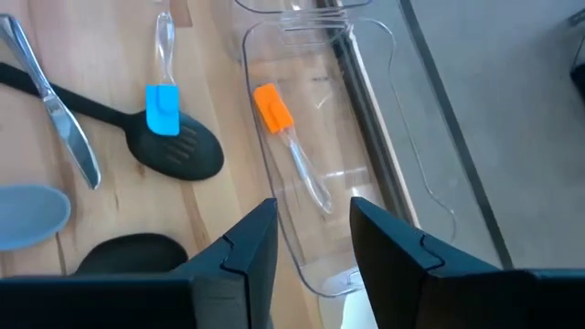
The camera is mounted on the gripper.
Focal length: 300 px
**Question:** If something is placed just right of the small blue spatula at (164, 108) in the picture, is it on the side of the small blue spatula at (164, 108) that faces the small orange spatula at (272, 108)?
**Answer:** Yes

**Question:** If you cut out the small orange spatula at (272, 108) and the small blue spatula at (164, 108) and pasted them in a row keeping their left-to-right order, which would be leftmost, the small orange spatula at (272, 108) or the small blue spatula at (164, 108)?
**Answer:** The small blue spatula

